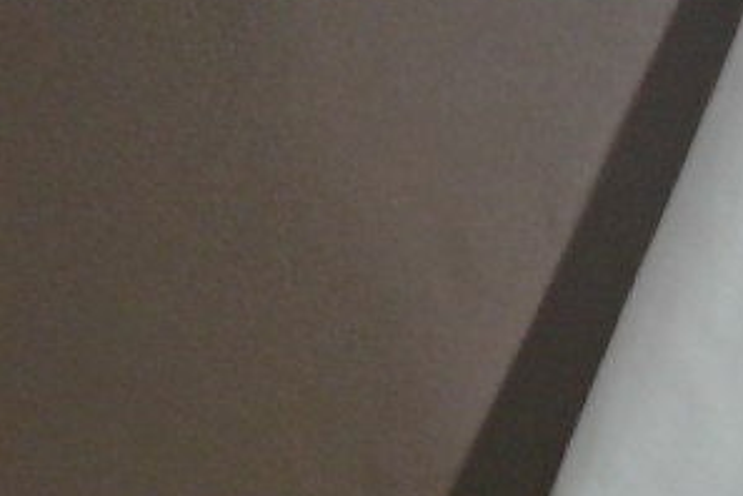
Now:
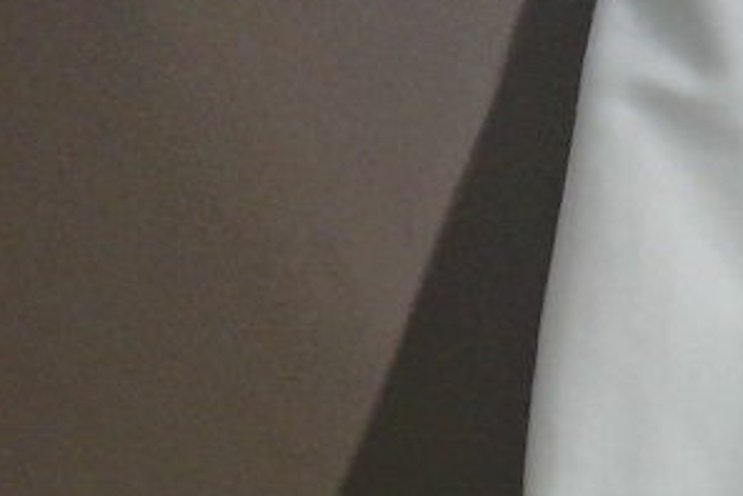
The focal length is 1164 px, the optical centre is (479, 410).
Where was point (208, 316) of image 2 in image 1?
[300, 304]
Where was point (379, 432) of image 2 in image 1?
[494, 455]
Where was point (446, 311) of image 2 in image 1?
[584, 315]
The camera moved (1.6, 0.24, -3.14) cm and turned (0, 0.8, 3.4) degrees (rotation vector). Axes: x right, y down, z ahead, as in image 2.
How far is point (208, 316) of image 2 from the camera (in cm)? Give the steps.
Match in image 1: (300, 304)
Lens distortion: small
Corrected for the turn = (300, 304) rotated by (0, -0.8, -3.4) degrees = (277, 315)
Shift in x = 277 - 208 = 69 px
Pixels from centre = 277 - 479 = -202 px
Depth = (focal length * move right - pixels from centre * move ahead) / shift = (1164 * 1.6 - (-202) * (-3.14)) / 69 = (1862.4 - 634.28) / 69 = 1228.12 / 69 = 17.8 cm
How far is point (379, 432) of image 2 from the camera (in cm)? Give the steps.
Match in image 1: (494, 455)
Lens distortion: small
Corrected for the turn = (494, 455) rotated by (0, -0.8, -3.4) degrees = (480, 455)
Shift in x = 480 - 379 = 101 px
Pixels from centre = 480 - 479 = 1 px
Depth = (focal length * move right - pixels from centre * move ahead) / shift = (1164 * 1.6 - 1 * (-3.14)) / 101 = (1862.4 - (-3.14)) / 101 = 1865.54 / 101 = 18.5 cm
